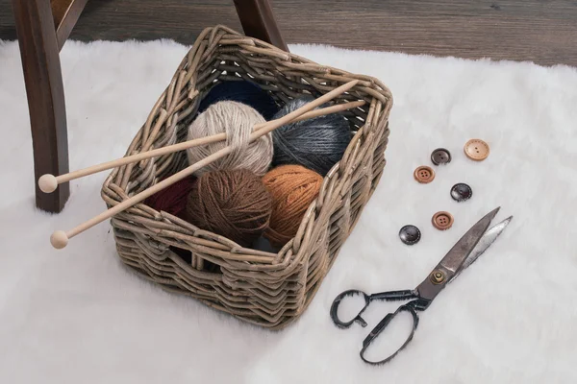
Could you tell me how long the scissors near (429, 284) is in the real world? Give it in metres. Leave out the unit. 0.24
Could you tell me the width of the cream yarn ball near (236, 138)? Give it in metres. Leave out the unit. 0.10
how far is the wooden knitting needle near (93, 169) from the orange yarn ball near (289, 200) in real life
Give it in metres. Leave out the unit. 0.22
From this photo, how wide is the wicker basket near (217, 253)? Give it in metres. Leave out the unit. 0.26
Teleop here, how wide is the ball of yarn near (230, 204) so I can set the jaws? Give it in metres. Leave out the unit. 0.09
